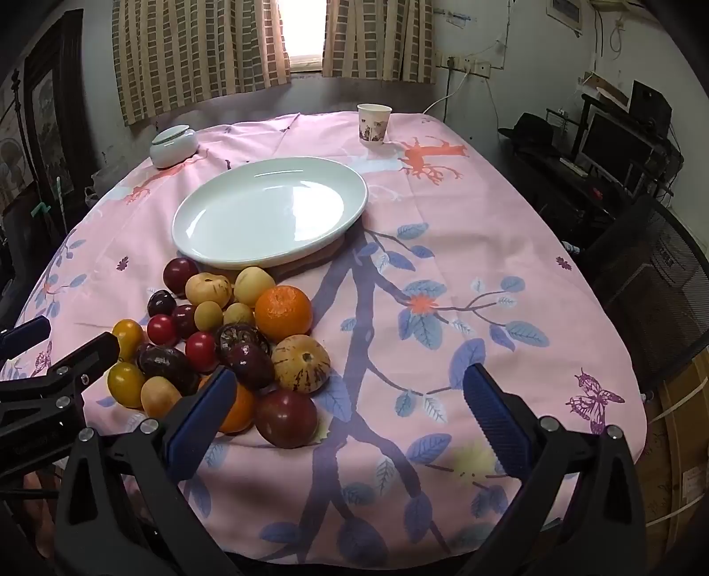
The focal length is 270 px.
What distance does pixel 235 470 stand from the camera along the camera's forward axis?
4.99 inches

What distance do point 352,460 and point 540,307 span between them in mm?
229

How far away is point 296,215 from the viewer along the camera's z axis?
33.4 centimetres

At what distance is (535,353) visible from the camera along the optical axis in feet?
0.645

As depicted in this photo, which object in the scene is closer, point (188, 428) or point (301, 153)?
point (188, 428)

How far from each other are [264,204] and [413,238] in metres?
0.209

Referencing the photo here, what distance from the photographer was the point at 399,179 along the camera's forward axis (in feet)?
1.310

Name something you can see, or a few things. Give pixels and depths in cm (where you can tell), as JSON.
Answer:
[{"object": "striped melon", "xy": [300, 363], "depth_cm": 17.4}, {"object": "dark red fruit", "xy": [286, 419], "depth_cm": 14.6}, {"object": "mesh chair", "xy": [656, 284]}]

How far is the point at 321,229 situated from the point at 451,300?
166 millimetres

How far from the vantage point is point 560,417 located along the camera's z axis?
0.154 m

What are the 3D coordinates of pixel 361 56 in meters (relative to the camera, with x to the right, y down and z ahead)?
(0.043, -0.916, 0.779)

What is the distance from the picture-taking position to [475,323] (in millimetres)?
222

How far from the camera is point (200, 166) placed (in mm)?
491

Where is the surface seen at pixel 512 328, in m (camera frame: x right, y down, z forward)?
(0.147, 0.036, 0.215)

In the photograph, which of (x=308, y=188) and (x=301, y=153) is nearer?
(x=308, y=188)

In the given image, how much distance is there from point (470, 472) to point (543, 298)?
195 millimetres

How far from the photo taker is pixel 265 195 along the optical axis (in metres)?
0.372

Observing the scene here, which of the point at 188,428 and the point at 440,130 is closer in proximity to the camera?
the point at 188,428
